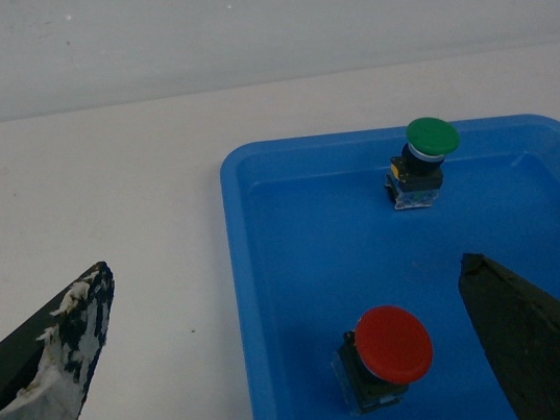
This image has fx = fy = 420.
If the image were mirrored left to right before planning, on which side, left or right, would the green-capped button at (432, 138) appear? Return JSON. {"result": "left"}
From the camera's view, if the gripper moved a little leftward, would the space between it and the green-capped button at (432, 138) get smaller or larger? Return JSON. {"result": "larger"}
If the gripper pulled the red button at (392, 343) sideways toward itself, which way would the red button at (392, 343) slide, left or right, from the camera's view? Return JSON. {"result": "left"}
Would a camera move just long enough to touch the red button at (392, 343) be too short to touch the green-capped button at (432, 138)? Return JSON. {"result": "yes"}
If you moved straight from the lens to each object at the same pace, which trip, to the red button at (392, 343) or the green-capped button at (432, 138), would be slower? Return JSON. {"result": "the green-capped button"}
